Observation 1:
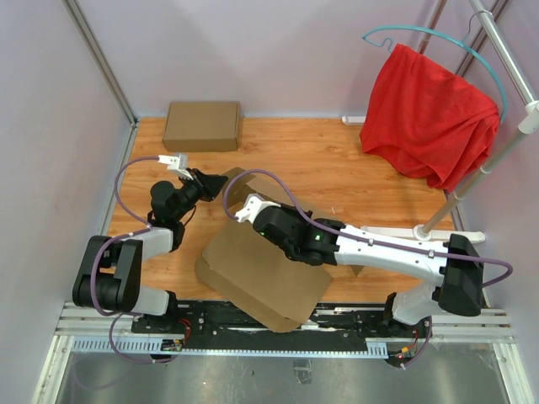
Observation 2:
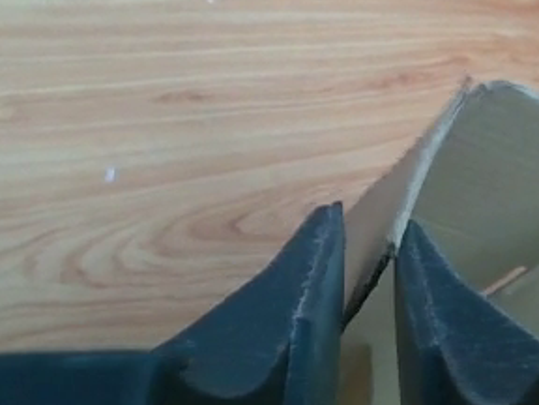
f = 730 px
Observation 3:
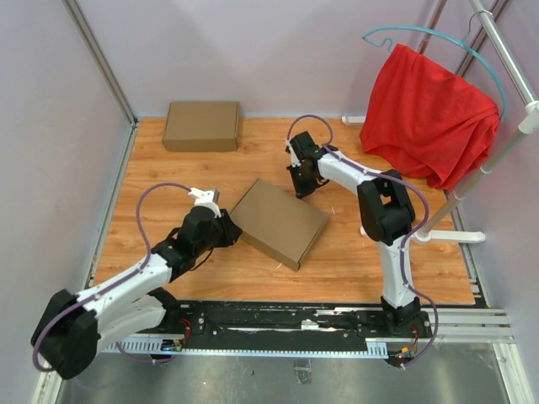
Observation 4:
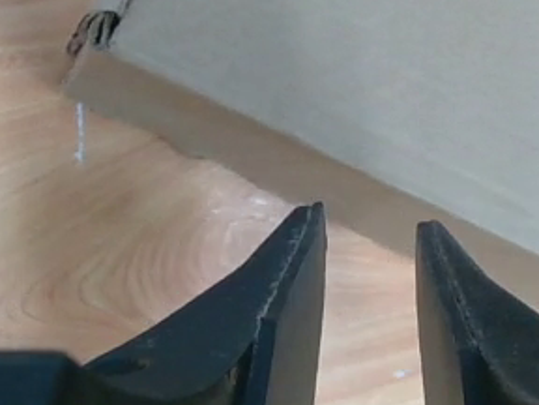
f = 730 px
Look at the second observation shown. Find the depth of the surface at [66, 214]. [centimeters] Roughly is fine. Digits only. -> 30
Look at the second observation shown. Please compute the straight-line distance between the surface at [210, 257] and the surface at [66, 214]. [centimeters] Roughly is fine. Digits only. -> 6
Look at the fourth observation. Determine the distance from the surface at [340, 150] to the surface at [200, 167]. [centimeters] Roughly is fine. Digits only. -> 6
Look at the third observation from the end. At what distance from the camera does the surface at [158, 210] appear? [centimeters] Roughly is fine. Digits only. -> 31
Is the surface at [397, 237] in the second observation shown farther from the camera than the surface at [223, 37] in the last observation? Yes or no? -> no
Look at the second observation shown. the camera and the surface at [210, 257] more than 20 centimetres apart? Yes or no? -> yes
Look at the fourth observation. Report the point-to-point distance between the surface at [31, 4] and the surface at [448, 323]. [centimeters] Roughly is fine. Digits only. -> 15
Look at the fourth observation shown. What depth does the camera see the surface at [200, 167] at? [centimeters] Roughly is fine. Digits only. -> 21
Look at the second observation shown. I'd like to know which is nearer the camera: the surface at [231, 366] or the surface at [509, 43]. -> surface at [231, 366]
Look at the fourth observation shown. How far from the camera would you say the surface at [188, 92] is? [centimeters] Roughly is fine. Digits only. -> 15
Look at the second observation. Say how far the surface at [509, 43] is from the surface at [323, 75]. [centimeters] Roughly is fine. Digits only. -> 19
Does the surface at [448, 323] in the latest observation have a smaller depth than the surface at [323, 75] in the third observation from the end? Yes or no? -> yes
